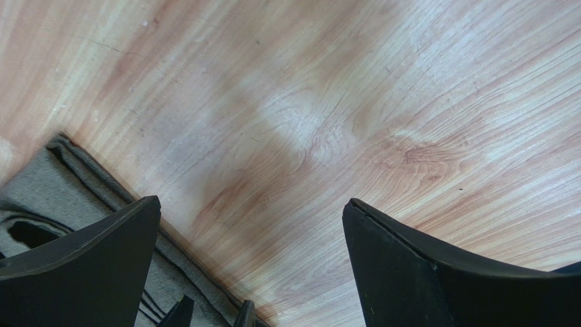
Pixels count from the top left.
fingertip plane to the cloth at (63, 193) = 50 mm
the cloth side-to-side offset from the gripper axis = 132 mm to the left
